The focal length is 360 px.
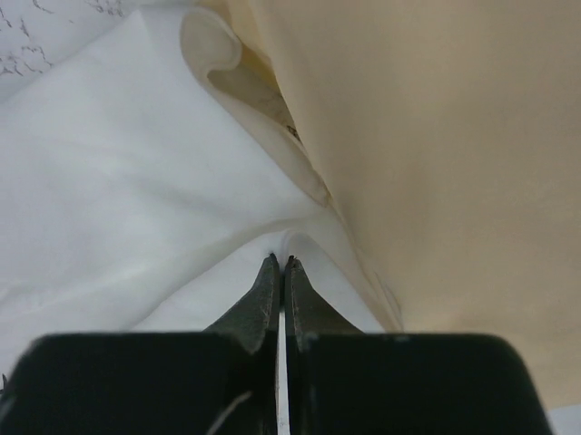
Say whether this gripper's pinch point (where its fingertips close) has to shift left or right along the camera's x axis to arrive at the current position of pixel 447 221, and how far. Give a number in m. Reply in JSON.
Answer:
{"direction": "right", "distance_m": 0.063}

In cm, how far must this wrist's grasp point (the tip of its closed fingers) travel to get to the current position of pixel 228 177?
7.0

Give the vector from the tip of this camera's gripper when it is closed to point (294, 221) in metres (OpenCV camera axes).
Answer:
(0.005, -0.019, 0.041)

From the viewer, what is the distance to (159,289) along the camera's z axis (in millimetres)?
215

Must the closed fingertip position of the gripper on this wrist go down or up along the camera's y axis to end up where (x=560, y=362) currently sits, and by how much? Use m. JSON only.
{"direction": "down", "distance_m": 0.036}

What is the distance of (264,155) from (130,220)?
0.299ft

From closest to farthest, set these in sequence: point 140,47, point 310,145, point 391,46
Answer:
point 391,46, point 310,145, point 140,47

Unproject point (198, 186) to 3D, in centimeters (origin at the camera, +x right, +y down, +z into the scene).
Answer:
(-5.0, -1.8, 19.8)

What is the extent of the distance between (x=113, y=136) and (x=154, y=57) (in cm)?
5.0

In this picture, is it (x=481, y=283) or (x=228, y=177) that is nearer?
(x=481, y=283)

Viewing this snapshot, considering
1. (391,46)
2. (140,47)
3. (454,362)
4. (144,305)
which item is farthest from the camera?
(144,305)

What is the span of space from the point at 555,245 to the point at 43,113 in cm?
26.7

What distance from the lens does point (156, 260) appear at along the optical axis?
0.212 metres

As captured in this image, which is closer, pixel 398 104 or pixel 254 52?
pixel 398 104

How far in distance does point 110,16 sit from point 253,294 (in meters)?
0.180

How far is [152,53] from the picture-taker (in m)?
0.187

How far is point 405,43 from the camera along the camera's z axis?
0.123m

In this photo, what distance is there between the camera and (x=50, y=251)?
0.224 metres

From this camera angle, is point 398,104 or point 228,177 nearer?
point 398,104

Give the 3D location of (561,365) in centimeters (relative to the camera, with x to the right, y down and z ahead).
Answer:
(10.7, 5.8, 13.8)

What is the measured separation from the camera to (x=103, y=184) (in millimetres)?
209

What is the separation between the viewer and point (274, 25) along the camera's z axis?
0.132 meters

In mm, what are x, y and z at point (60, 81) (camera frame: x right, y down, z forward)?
(-131, -79, 202)

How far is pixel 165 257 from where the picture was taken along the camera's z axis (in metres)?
0.210

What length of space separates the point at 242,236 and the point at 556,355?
0.151 meters

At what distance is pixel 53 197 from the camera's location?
0.217 m

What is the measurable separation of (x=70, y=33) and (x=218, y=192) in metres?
0.122
